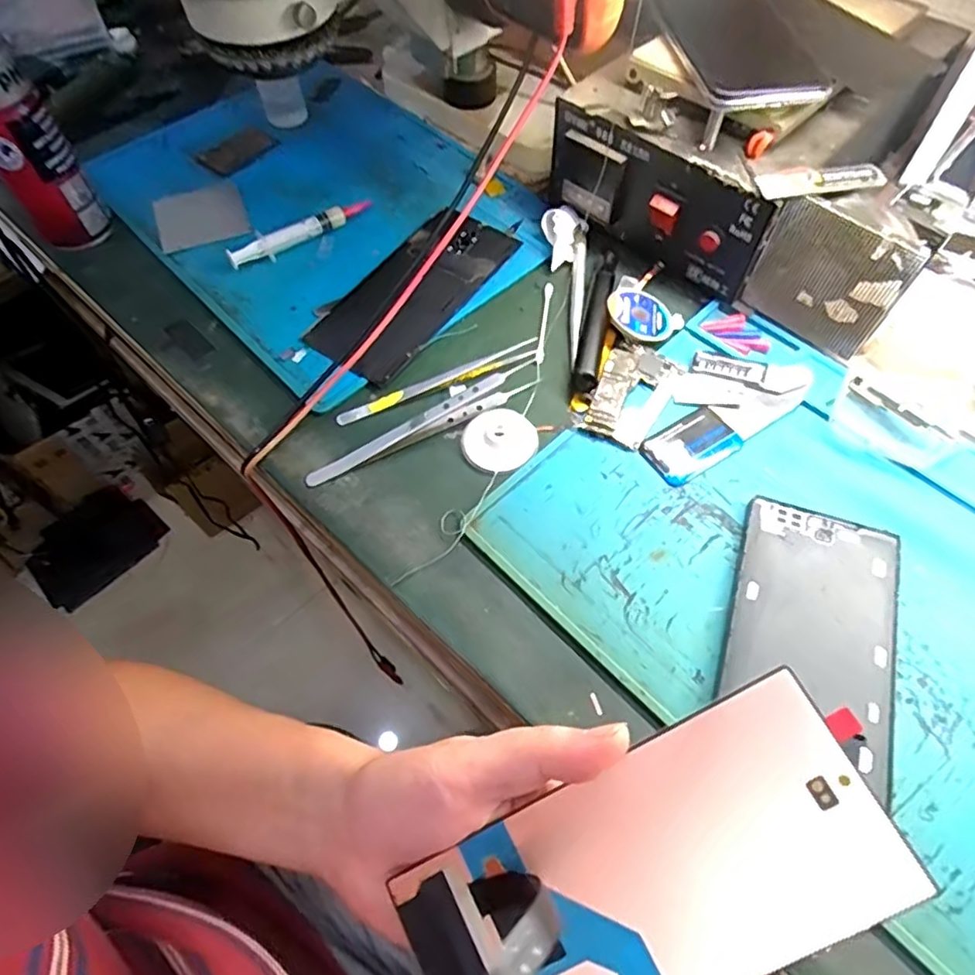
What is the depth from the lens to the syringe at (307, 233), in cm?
45.7
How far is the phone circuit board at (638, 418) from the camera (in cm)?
37.7
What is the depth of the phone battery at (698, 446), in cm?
35.9
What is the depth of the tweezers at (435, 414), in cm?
36.7
